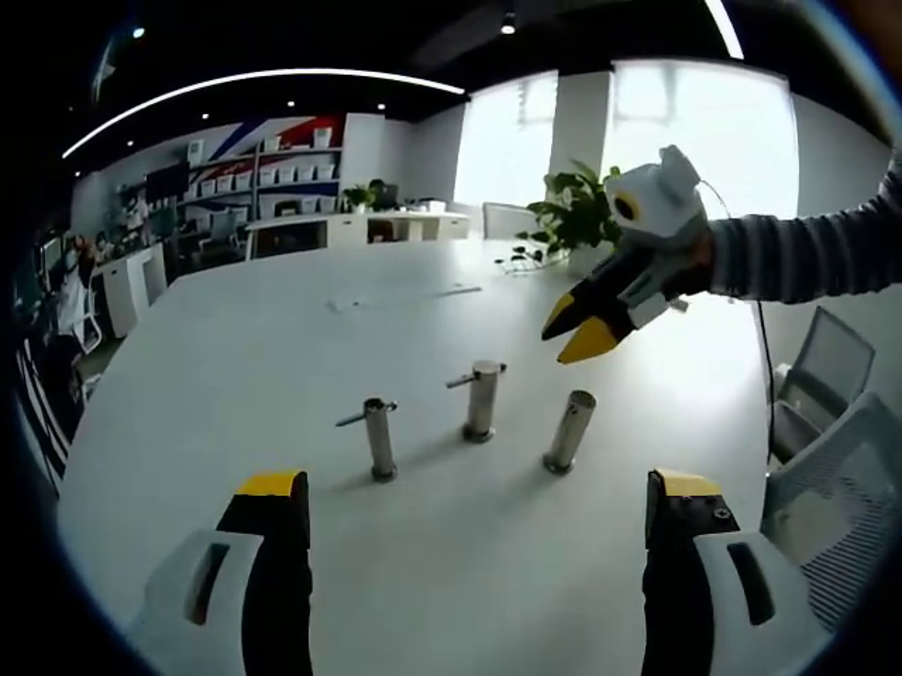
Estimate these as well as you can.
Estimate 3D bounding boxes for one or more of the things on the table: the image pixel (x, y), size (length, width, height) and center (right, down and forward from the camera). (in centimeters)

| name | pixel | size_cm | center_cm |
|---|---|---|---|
| metal cylinder | [375, 410] | [1.6, 1.0, 6.3] | [-4.4, 6.7, 17.7] |

